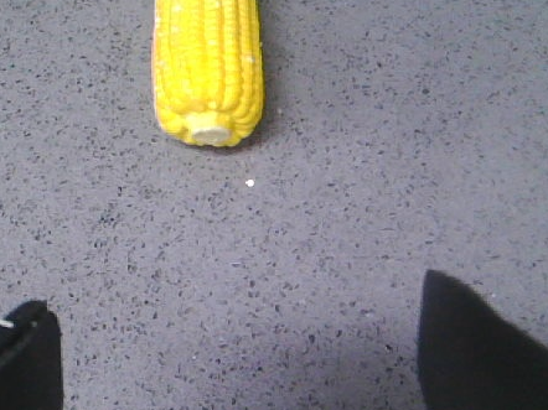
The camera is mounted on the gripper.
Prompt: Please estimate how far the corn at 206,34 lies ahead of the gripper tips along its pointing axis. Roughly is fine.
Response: 18 cm

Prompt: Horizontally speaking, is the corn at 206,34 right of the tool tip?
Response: No

